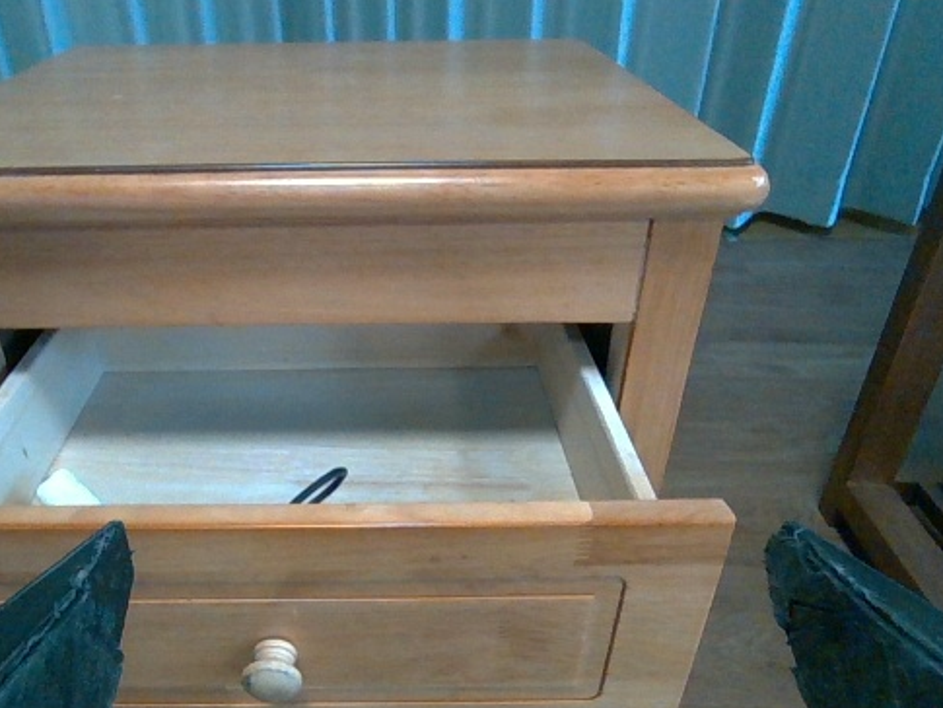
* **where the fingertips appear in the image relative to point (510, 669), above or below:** Above
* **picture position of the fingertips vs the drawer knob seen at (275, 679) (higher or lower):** Higher
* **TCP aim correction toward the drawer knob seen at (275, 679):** Left: 4.9 centimetres / down: 20.6 centimetres
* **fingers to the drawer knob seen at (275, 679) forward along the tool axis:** 13.9 centimetres
